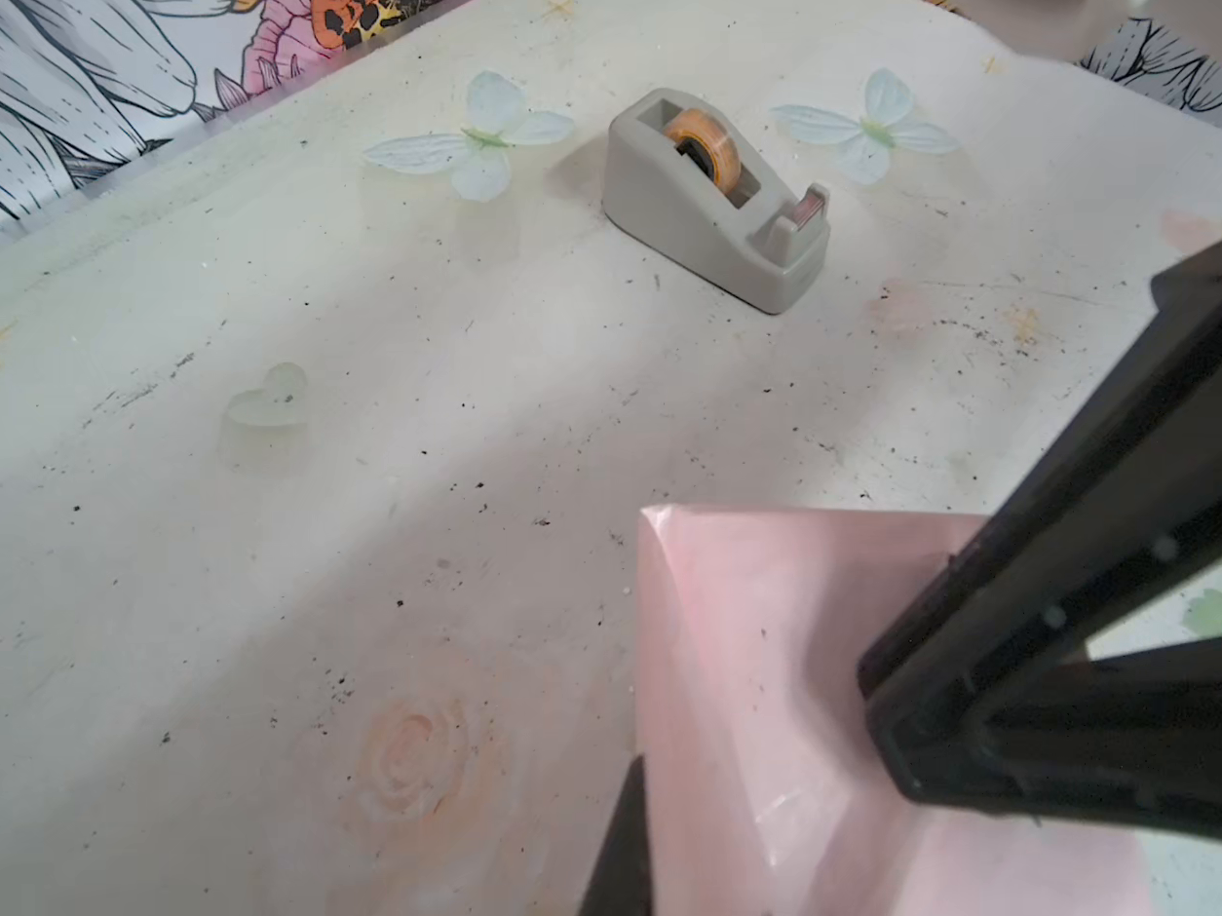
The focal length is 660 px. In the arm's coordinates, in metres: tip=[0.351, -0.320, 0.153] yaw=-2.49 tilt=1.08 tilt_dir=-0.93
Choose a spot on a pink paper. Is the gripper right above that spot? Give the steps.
Pink paper: pixel (780, 572)
Where the gripper would land: (652, 862)
Offset right in the image: about 0.020 m
Offset up in the image: about 0.035 m
Image right, in the arm's axes = (cos(yaw), sin(yaw)) = (cos(-2.49), sin(-2.49)) = (-0.795, -0.606)
Image up, in the arm's axes = (-sin(yaw), cos(yaw)) = (0.606, -0.795)
Move = offset right * image right + offset up * image up = 0.020 * (-0.795, -0.606) + 0.035 * (0.606, -0.795) = (0.005, -0.040) m
New position = tip + move = (0.351, -0.320) + (0.005, -0.040) = (0.356, -0.360) m
Distance to move = sqrt(0.005^2 + (-0.040)^2) = 0.040 m
Lined up (within 0.02 m)? 0.040 >= 0.02, so no
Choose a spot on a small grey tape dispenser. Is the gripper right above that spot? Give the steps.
Small grey tape dispenser: pixel (746, 239)
Where the gripper would land: (652, 862)
Offset right in the image: about 0.040 m
Offset up in the image: about 0.234 m
Image right, in the arm's axes = (cos(yaw), sin(yaw)) = (cos(-2.49), sin(-2.49)) = (-0.795, -0.606)
Image up, in the arm's axes = (-sin(yaw), cos(yaw)) = (0.606, -0.795)
Move = offset right * image right + offset up * image up = 0.040 * (-0.795, -0.606) + 0.234 * (0.606, -0.795) = (0.110, -0.210) m
New position = tip + move = (0.351, -0.320) + (0.110, -0.210) = (0.461, -0.530) m
Distance to move = sqrt(0.110^2 + (-0.210)^2) = 0.237 m
Lined up (within 0.02 m)? 0.237 >= 0.02, so no
